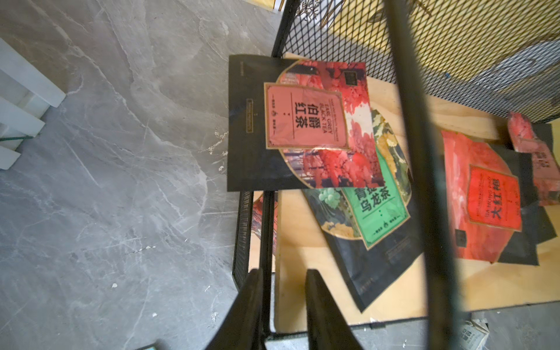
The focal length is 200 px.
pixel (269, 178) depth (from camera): 9.7 cm
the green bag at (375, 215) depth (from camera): 10.9 cm
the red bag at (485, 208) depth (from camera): 13.0 cm
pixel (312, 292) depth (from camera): 7.8 cm
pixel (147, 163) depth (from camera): 23.8 cm
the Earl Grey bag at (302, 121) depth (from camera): 10.6 cm
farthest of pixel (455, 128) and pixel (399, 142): pixel (455, 128)
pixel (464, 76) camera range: 52.1 cm
